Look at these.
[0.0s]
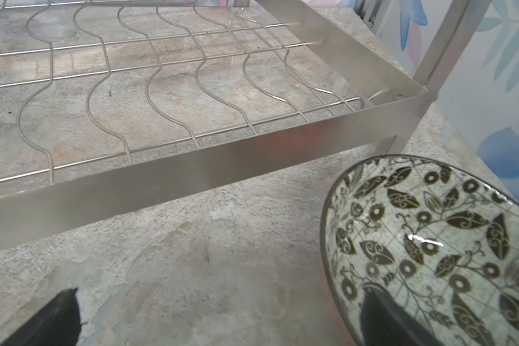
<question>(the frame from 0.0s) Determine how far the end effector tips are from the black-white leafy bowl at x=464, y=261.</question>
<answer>15.5 centimeters</answer>
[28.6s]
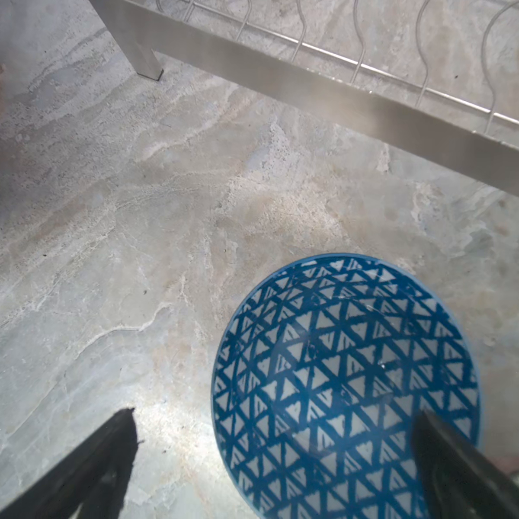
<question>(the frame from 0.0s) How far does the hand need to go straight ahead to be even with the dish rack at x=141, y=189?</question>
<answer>5.3 centimeters</answer>
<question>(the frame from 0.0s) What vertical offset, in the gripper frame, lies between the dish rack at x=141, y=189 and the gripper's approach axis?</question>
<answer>0.5 centimeters up</answer>
